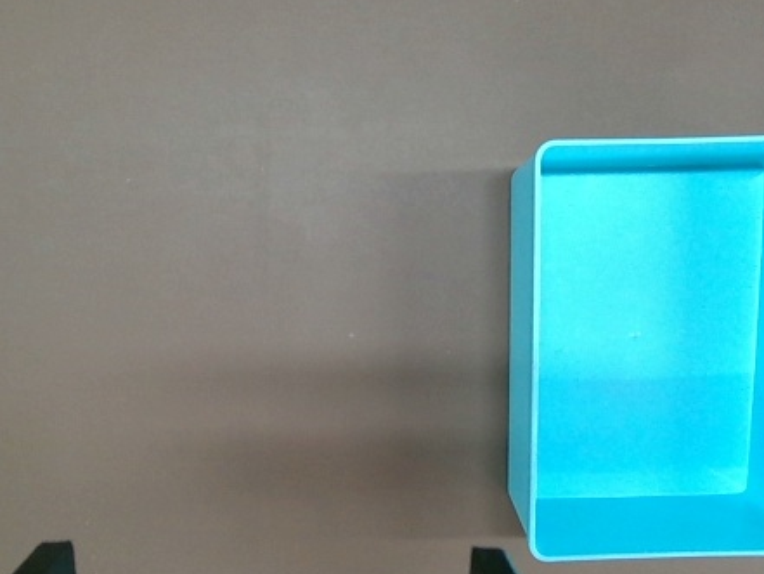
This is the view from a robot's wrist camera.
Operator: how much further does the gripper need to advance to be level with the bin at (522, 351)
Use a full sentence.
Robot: Measured along the approach axis, the fingertips are short of the bin at (522, 351) by 37.7 cm.
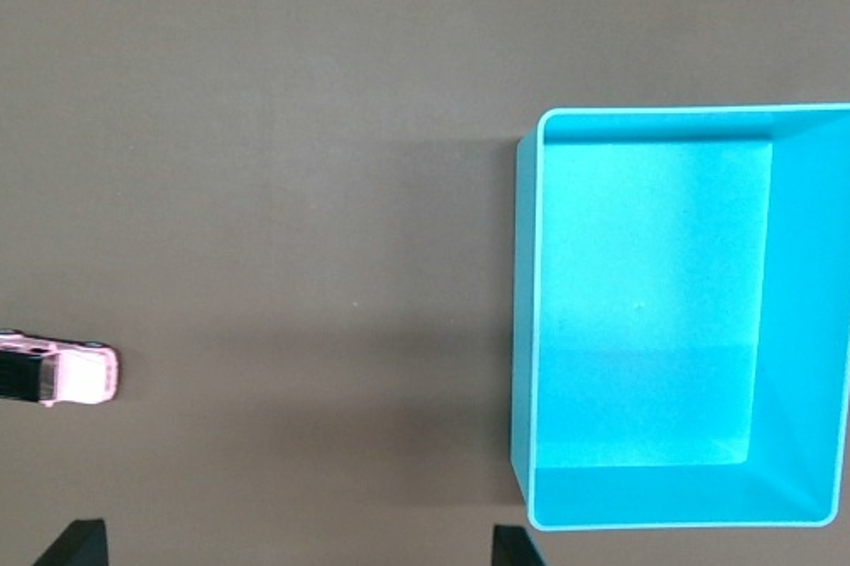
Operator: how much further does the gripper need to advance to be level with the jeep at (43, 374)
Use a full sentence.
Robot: Measured along the approach axis, the fingertips are short of the jeep at (43, 374) by 35.8 cm.
